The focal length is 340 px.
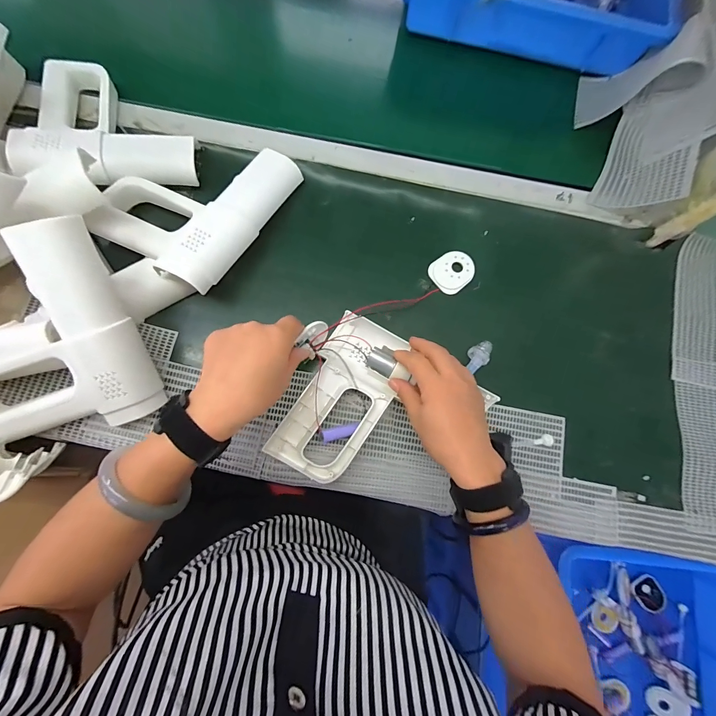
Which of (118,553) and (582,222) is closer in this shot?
(118,553)

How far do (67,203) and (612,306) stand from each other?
646mm

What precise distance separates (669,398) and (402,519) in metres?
0.389

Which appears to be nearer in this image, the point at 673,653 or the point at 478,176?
the point at 478,176

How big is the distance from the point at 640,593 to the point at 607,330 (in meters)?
0.536

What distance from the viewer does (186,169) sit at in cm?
41.9

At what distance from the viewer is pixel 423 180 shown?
46.3 cm

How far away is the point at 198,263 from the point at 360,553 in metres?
0.387

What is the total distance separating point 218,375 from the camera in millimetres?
278

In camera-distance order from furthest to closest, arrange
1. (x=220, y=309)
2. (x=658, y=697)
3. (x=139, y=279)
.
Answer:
(x=658, y=697) > (x=220, y=309) > (x=139, y=279)

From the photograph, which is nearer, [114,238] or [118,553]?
[118,553]

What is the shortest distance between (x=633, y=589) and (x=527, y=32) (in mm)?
939

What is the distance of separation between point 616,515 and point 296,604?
369mm

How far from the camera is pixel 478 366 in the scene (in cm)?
39.4

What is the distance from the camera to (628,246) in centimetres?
47.1

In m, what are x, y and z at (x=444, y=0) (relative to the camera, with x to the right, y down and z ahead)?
(0.117, -0.485, 0.453)

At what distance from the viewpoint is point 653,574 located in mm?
647

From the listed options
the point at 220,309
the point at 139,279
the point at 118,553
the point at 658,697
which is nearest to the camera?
the point at 118,553

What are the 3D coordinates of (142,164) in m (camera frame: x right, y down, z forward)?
(-0.263, -0.237, 0.411)

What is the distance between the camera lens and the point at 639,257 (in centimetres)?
46.7

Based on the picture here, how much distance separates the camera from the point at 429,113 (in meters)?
0.625

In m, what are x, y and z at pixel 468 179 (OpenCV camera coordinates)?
(0.150, -0.244, 0.462)

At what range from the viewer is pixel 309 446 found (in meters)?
0.374
